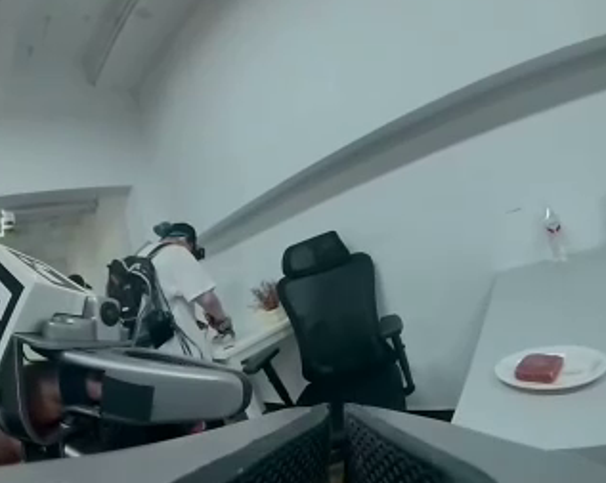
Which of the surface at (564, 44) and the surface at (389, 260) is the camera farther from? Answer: the surface at (389, 260)
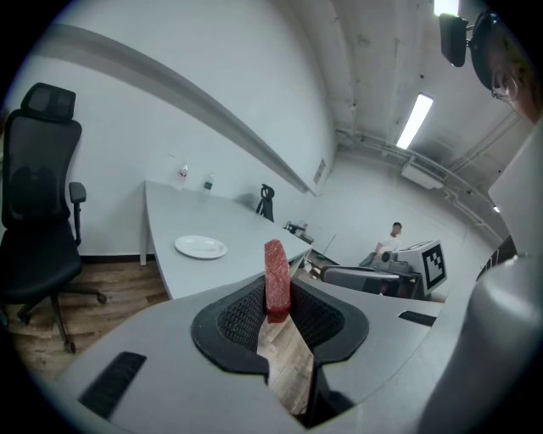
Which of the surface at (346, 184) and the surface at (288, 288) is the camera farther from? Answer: the surface at (346, 184)
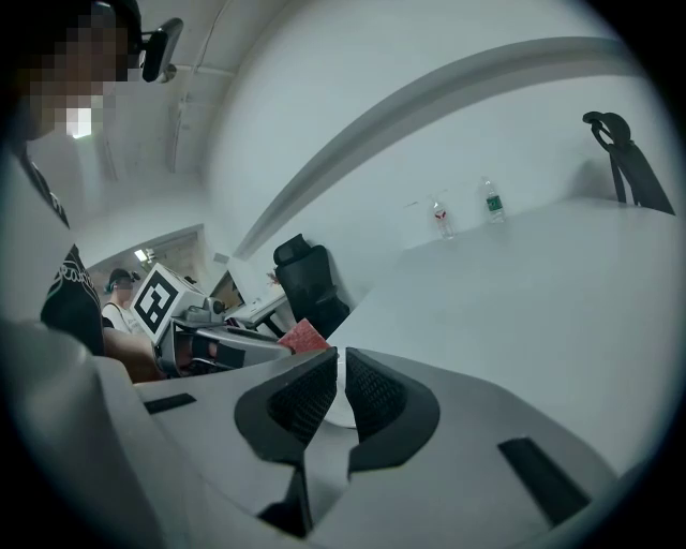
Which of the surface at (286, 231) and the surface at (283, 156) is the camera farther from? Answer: the surface at (286, 231)
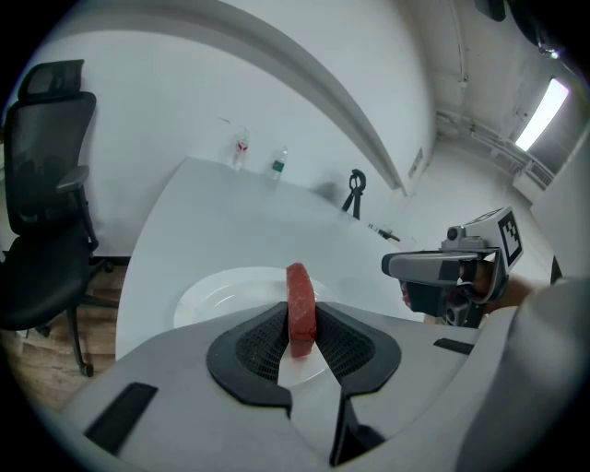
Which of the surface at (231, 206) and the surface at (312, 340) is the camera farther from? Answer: the surface at (231, 206)
